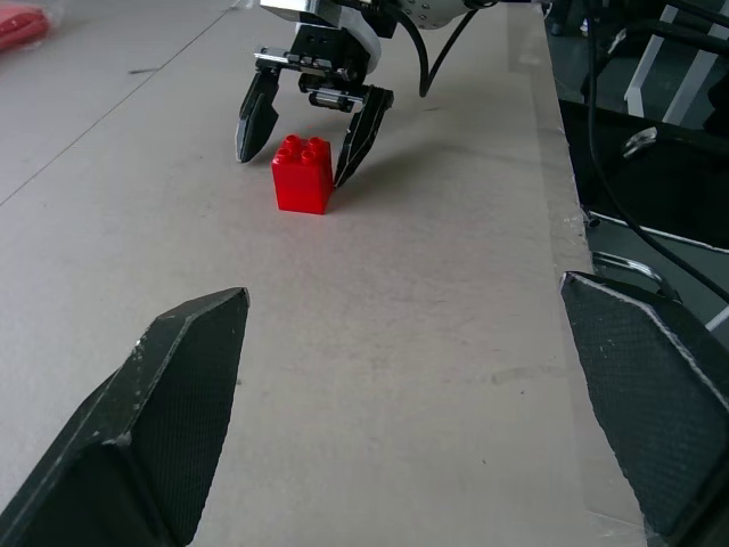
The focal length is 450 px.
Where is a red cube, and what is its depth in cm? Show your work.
Pixel: (301, 173)
Opposite edges: (302, 139), (302, 212)
Span in the image = 212 - 139 = 73 px
True span ~ 4.7 cm
Depth = focal length * true span / span in the image = 450 * 4.7 / 73 = 29.0 cm
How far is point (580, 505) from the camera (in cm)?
17.3
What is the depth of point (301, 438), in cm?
19.6
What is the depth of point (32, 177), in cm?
31.9
